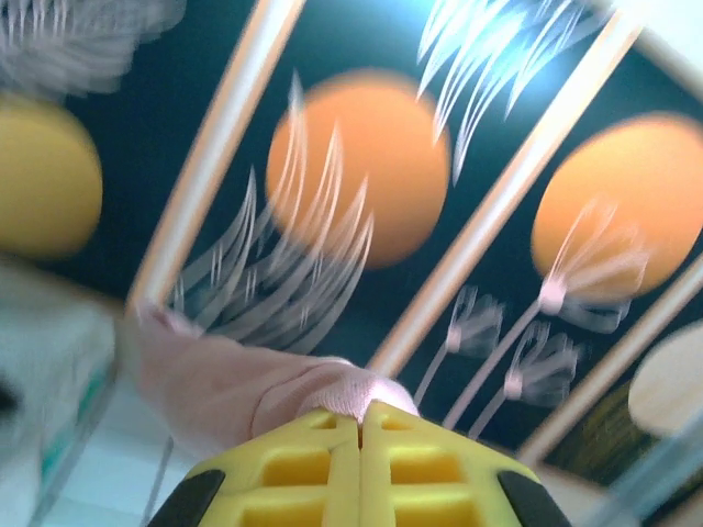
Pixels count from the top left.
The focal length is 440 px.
Can you tell if the point at (532, 401) is more than 170 cm away from the camera?

Nope.

Can you tell if the point at (483, 194) is more than 20 cm away from the camera?

Yep.

Can you tell if the point at (679, 197) is more than 130 cm away from the camera?

Nope.

Can you tell if the point at (378, 417) is more than 10 cm away from the camera?

Nope.

Can you tell if the point at (272, 86) is more than 20 cm away from the camera?

Yep.

Can you tell if the point at (352, 406) is more than 10 cm away from the camera?

Nope.

The point at (570, 430) is how far from the camera?

76.9 cm.

How long would a straight line from the point at (272, 86) to the point at (679, 197) be?

56.6 cm.

